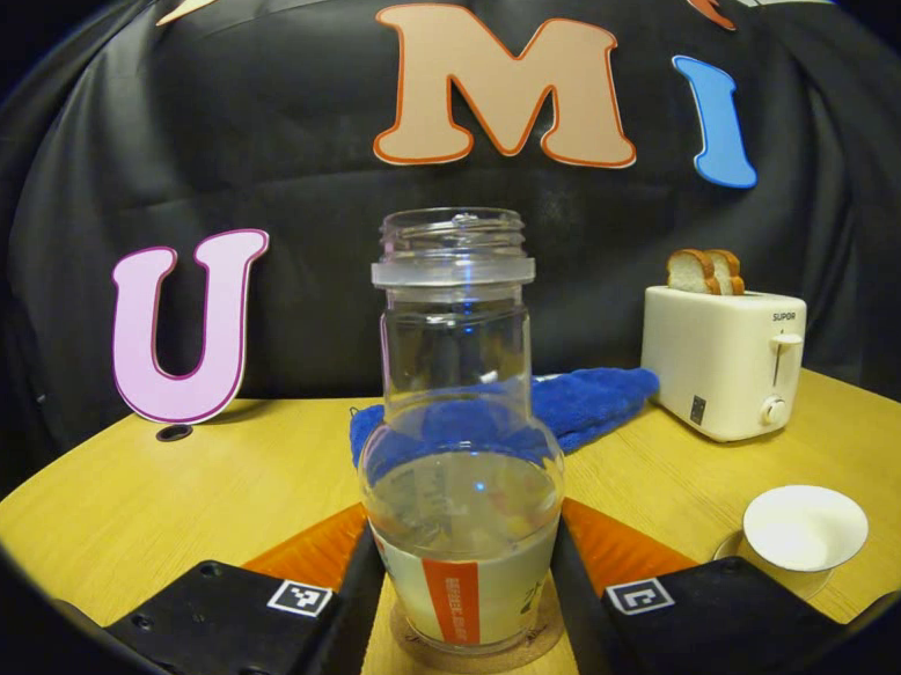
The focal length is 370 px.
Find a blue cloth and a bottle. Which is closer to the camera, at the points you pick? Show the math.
Blue cloth: pixel (591, 400), depth ~ 36.1 cm
Bottle: pixel (462, 454), depth ~ 8.6 cm
Depths: 8.6 < 36.1
Closer: bottle
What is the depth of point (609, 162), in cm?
41.8
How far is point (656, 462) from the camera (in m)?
0.282
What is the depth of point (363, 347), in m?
0.458
